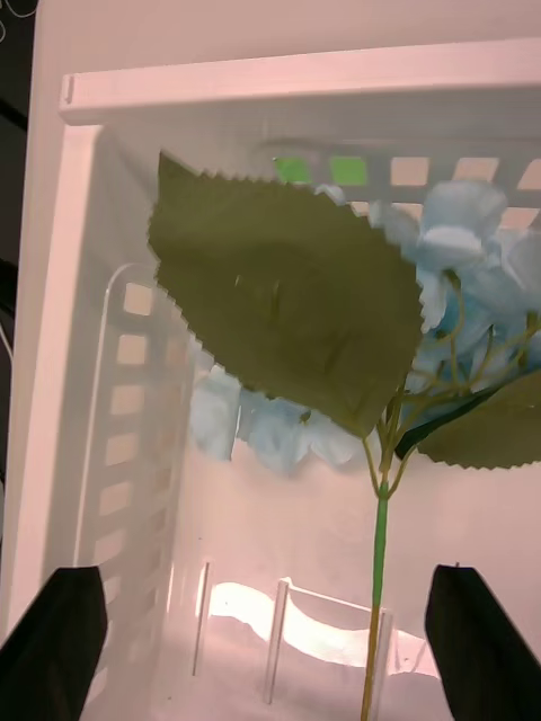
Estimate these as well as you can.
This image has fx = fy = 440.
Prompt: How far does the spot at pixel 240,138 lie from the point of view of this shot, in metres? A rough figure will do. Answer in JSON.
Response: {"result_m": 0.18}

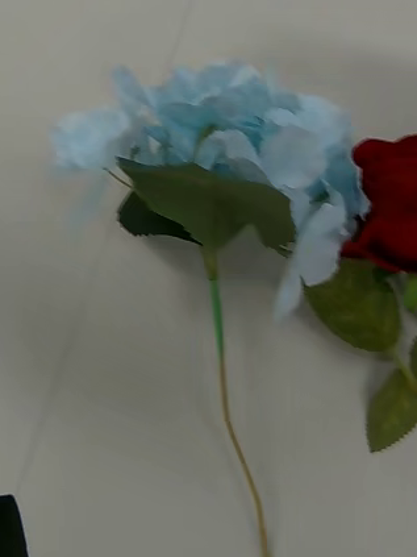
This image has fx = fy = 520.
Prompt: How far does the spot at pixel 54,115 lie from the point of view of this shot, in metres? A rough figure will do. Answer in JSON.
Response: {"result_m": 0.37}

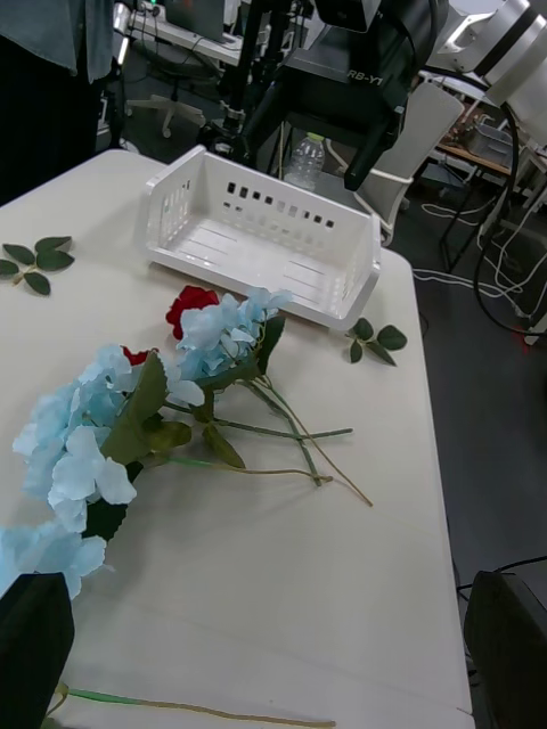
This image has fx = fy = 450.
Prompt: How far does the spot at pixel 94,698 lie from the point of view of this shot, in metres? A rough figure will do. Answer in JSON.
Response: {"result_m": 0.31}

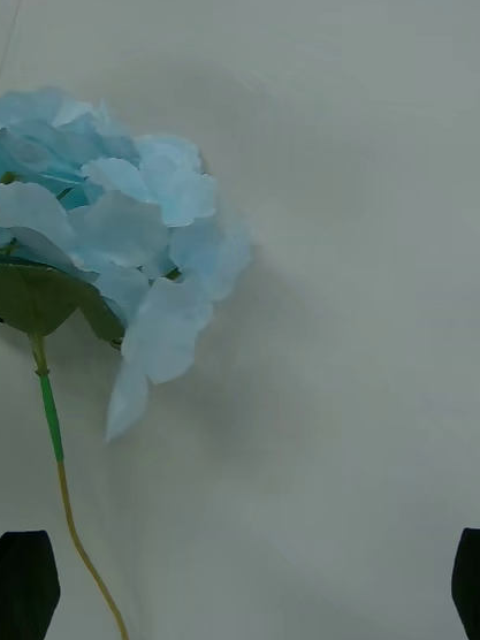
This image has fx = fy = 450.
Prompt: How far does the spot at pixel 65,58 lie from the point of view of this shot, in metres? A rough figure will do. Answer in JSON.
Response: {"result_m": 0.23}

